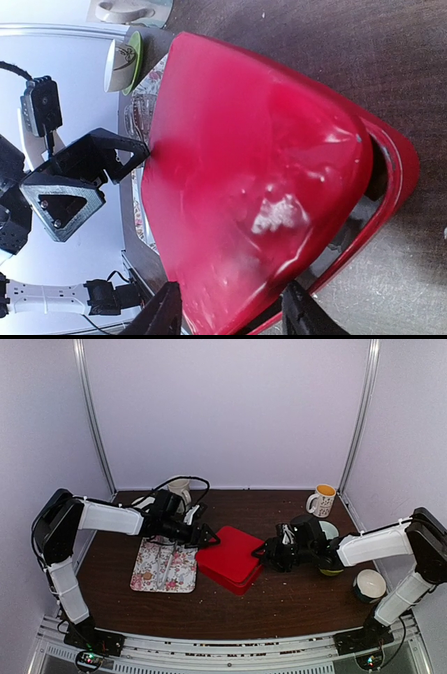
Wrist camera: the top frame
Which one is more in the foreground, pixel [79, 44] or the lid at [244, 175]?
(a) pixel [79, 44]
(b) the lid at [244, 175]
(b)
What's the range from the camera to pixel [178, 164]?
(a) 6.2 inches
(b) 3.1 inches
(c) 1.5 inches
(a)
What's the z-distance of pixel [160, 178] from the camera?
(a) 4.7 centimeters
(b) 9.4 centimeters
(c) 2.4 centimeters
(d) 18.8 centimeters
(d)
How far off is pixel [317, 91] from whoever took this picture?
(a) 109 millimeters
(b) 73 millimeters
(b)
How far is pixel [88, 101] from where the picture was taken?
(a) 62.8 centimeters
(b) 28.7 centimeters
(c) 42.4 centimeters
(a)
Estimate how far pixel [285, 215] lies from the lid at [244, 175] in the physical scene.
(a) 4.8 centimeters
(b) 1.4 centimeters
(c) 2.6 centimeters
(c)
